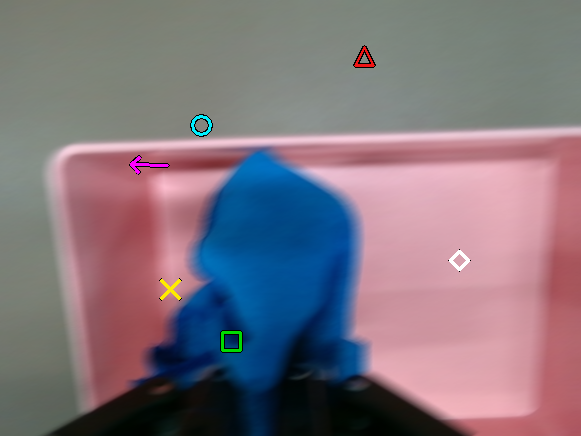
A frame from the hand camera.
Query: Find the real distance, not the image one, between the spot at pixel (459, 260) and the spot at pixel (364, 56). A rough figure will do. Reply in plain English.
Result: Roughly 171 millimeters.
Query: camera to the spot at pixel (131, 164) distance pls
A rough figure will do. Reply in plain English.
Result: 230 millimeters, roughly.
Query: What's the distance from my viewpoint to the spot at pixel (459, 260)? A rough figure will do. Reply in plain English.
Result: Looks like 276 millimeters.
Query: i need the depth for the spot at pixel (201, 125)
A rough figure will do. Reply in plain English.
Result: Close to 257 millimeters.
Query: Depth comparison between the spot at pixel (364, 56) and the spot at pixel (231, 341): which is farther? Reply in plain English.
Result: Farther: the spot at pixel (364, 56)
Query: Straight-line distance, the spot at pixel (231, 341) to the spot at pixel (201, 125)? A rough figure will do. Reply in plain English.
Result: I get 185 millimeters.
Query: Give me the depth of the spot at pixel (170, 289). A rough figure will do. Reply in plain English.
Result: About 277 millimeters.
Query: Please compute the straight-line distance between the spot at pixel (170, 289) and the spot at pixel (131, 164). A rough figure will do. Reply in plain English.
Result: ~103 millimeters
